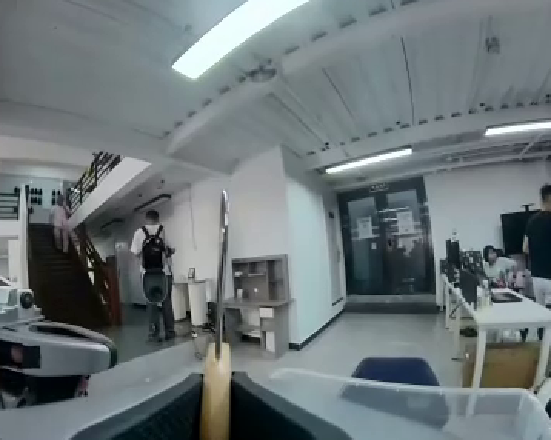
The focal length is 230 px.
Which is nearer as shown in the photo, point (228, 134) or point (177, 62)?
point (177, 62)

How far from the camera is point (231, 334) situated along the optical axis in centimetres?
314.8

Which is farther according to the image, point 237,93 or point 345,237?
point 345,237

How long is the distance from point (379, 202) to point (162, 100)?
4.652m

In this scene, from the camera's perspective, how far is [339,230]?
534.4 cm

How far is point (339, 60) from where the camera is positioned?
1974mm

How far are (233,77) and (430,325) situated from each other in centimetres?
447.5

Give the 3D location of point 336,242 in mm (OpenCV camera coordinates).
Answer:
(1308, 457, 5018)

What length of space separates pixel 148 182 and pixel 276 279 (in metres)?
2.900

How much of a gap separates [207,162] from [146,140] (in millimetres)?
983

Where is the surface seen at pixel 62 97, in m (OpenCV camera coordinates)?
(-1.878, -1.259, 1.522)

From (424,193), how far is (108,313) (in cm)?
665.9

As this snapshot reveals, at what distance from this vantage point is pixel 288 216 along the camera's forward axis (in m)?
3.220

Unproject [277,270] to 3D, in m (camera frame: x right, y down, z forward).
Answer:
(0.042, 0.683, 3.160)

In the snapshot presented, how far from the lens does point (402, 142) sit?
128.60 inches

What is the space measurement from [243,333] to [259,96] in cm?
311.4

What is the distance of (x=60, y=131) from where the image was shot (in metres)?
1.646

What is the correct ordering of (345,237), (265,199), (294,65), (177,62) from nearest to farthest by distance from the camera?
(177,62) → (294,65) → (265,199) → (345,237)

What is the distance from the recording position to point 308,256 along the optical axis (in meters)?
3.537

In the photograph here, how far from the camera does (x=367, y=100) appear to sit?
260.3 cm

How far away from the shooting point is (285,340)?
2.883 metres

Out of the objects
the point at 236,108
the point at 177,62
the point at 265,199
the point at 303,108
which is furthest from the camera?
the point at 265,199

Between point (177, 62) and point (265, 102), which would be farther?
point (265, 102)
